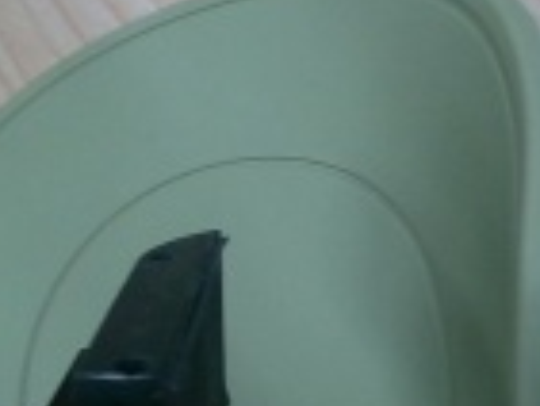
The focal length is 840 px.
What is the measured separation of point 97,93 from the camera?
0.575 ft

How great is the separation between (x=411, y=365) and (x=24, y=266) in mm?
82

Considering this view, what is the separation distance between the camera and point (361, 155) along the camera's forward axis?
0.485 ft

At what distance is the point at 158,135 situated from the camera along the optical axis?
0.552ft

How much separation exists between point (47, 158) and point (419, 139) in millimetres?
78

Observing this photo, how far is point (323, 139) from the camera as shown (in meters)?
0.15

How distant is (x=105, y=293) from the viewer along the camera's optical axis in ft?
0.53

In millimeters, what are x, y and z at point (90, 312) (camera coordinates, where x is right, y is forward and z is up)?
(-34, 160, -21)

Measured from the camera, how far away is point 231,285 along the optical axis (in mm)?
149

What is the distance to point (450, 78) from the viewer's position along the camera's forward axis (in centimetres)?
13.8

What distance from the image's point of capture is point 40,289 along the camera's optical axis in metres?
0.17

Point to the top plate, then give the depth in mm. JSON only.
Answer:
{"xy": [327, 361], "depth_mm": 134}

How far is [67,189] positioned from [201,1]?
47 millimetres

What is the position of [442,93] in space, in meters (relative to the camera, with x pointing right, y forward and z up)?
(0.029, 0.139, 0.018)

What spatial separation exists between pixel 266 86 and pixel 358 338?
5.6cm
